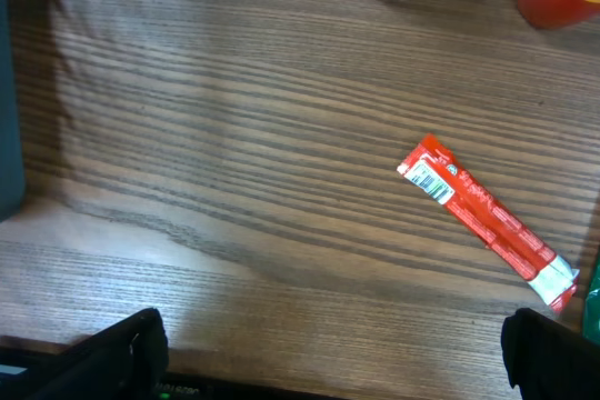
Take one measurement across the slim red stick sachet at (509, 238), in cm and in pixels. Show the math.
Physical size ≈ 14.9 cm
Opposite edges: (412, 151), (572, 294)
Size in the image = √((572 - 412)² + (294 - 151)²) = 215 px
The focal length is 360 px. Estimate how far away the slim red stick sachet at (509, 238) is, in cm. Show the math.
Distance from the camera = focal length × physical size / size in the image = 360 × 14.9 / 215 = 24.9 cm
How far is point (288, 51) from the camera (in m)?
0.240
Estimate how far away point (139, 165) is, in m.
0.251
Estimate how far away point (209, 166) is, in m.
0.250
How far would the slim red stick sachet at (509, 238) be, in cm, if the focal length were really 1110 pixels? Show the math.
Distance from the camera = focal length × physical size / size in the image = 1110 × 14.9 / 215 = 76.9 cm
